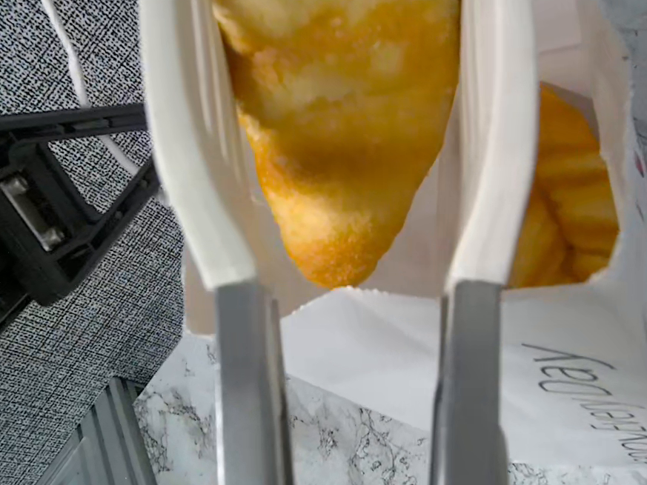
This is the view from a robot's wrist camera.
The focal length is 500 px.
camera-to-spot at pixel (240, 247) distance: 2.8 in
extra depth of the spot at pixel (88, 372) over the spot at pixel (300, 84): 21.5 in
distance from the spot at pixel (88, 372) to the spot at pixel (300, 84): 25.2 in
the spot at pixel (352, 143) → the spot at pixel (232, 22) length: 1.3 in
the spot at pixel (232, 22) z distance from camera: 3.8 in
